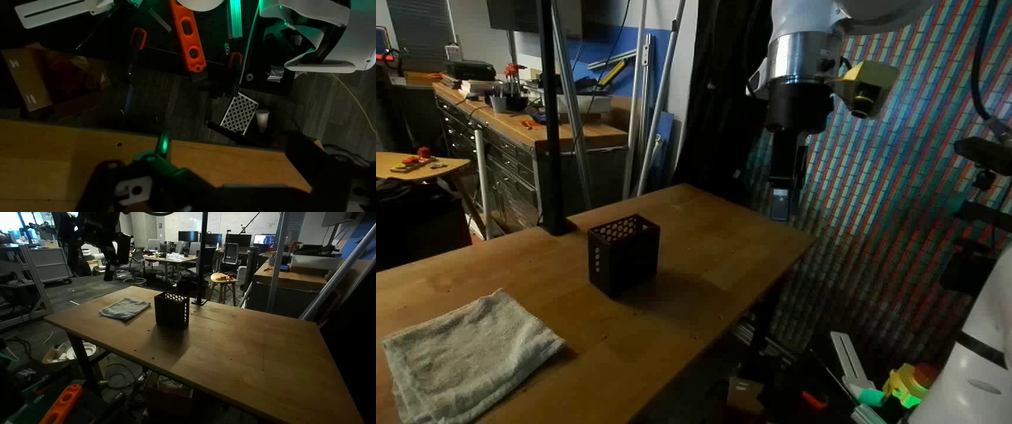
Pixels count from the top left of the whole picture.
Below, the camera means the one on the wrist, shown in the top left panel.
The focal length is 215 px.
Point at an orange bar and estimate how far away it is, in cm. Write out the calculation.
Position in the image: (192, 40)
Opposite edges: (178, 37), (198, 32)
Span in pixels = √((198 − 178)² + (37 − 32)²) = 21 px
Real span ≈ 4.4 cm
Distance from the camera = focal length × real span ÷ span in pixels = 215 × 4.4 ÷ 21 = 45.0 cm
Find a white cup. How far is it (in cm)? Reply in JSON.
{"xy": [262, 117], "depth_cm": 154.4}
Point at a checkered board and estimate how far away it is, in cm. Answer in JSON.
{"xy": [240, 114], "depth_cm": 155.3}
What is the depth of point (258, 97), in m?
1.58
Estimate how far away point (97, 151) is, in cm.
41.7
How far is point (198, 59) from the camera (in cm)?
46.2
